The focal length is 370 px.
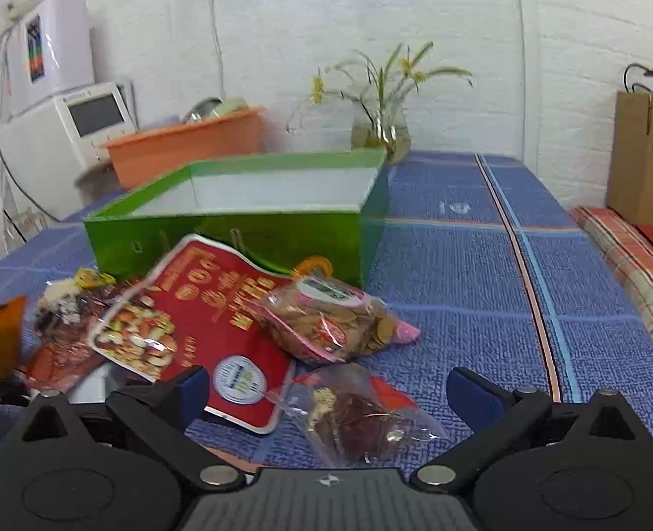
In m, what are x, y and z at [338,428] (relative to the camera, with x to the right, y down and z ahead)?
(0.005, 0.070, 0.148)

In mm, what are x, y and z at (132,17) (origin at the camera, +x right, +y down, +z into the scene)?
(-530, -683, 740)

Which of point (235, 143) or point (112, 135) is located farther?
point (112, 135)

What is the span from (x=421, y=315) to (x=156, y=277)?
186mm

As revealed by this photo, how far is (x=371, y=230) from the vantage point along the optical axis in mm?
302

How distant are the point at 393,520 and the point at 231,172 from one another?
48.8 centimetres

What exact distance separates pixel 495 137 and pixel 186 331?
714 mm

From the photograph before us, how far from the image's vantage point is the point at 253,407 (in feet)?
0.592

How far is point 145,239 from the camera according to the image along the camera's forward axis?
303 mm

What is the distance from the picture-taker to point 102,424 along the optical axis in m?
0.069

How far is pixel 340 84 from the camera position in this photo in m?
0.721

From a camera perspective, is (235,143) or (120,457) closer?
(120,457)

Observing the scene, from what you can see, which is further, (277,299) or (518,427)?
(277,299)

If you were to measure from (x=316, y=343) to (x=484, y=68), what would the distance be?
0.697 m

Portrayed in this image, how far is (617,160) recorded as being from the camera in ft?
1.872

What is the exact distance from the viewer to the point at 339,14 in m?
0.645

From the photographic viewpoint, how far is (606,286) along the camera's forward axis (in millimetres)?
252

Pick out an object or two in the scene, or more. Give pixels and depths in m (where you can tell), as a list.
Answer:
- open green box (230, 237): 0.279 m
- red pouch (210, 317): 0.212 m
- small clear packet (359, 416)
- white appliance (81, 118): 0.720 m
